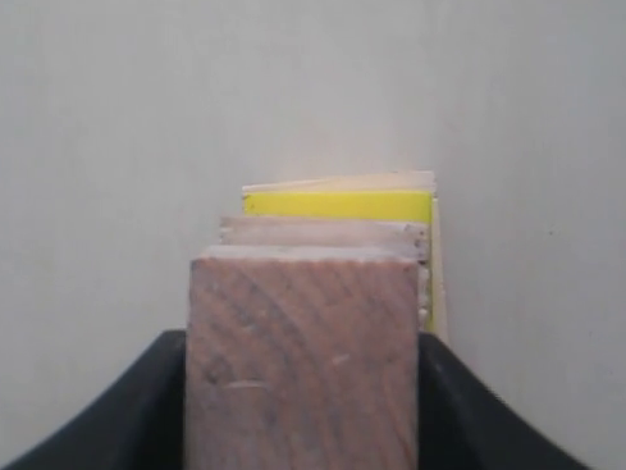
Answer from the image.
depth at the surface at (561, 58):
32.8 cm
depth at the surface at (31, 21):
35.4 cm
depth at the surface at (108, 223):
35.1 cm
depth at the surface at (351, 154):
33.8 cm
depth at the surface at (170, 153):
34.7 cm
